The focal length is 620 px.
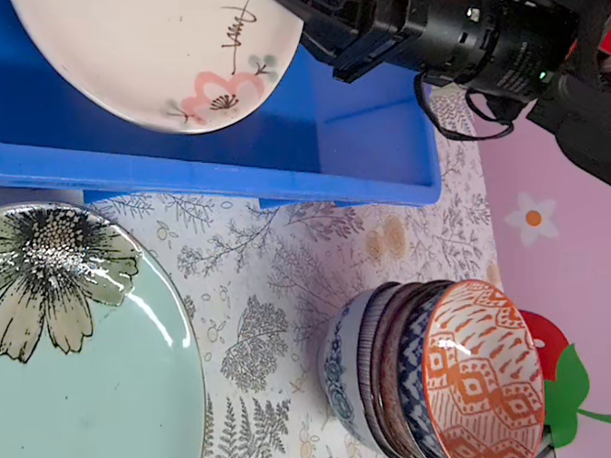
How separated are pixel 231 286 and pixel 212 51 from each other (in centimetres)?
15.4

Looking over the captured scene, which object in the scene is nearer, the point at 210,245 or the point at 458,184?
the point at 210,245

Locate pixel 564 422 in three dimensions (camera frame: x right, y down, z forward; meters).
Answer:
(0.302, 0.213, 0.863)

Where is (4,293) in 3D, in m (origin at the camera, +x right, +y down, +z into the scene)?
(-0.144, 0.029, 0.278)

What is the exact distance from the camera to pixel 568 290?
0.848 metres

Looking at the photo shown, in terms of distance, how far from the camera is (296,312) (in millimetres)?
485

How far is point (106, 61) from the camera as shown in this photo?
30.8 centimetres

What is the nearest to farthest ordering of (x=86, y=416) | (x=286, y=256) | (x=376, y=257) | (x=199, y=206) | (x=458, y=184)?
(x=86, y=416)
(x=199, y=206)
(x=286, y=256)
(x=376, y=257)
(x=458, y=184)

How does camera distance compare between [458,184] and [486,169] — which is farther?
[486,169]

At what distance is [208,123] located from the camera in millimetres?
336

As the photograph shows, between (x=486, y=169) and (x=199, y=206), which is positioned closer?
(x=199, y=206)

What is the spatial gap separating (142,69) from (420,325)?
0.228 meters

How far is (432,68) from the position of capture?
400 millimetres

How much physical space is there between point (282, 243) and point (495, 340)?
0.530 ft

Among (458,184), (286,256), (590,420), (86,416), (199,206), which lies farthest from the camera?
(590,420)

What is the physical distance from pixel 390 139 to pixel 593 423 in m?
0.527

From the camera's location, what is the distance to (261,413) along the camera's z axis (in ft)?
1.452

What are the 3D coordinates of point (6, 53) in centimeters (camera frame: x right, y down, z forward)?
(-15.8, -8.6, 29.6)

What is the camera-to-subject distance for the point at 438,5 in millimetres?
371

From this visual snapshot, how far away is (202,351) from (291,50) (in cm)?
18.8

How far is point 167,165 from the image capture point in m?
0.264

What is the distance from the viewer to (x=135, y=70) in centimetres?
32.0

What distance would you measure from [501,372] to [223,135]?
251mm
